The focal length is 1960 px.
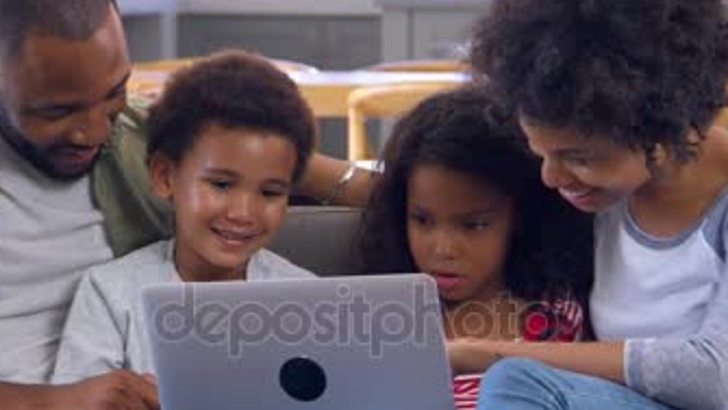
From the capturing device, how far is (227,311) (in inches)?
71.7

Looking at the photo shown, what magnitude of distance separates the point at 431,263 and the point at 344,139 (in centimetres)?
478

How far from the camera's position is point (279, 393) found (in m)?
1.88

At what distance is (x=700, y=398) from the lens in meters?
1.84

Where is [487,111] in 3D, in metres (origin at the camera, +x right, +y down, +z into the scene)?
(0.13, -0.10, 2.10)

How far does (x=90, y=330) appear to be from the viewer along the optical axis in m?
2.10

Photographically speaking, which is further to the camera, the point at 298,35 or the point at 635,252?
the point at 298,35

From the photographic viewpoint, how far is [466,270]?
7.16ft

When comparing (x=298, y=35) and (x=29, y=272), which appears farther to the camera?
(x=298, y=35)

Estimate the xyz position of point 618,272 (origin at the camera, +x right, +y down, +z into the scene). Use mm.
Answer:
(266, 70, 2047)

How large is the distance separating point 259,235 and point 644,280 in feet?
1.40

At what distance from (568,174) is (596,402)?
23 centimetres

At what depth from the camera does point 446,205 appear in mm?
2186

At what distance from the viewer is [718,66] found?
6.31 ft

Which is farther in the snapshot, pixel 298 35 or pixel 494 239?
pixel 298 35

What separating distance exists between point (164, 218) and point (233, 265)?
14 centimetres

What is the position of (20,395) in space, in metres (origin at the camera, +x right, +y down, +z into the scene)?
(-0.35, 0.19, 1.98)

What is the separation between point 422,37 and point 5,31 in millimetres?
4077

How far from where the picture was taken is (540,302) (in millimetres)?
2173

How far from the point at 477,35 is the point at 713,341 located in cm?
40

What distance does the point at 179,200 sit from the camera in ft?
7.15
